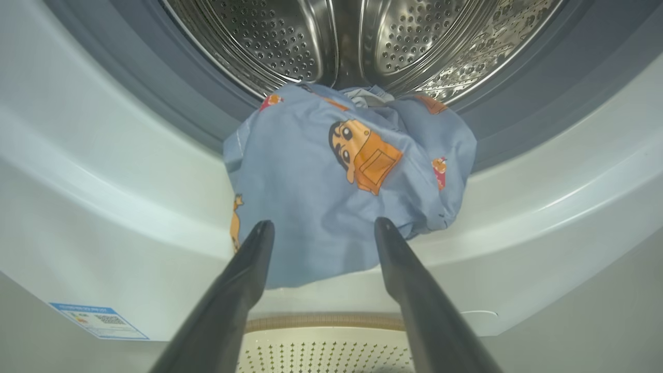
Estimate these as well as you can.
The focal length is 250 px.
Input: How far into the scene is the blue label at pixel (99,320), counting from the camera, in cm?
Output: 28.8 cm.
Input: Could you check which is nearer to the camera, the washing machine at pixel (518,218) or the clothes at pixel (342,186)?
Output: The clothes.
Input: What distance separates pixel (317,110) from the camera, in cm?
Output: 14.6 cm.
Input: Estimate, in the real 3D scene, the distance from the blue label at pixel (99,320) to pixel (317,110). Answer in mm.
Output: 366 mm.
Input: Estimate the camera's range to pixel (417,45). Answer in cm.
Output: 43.0 cm.
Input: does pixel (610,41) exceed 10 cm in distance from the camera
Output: Yes.
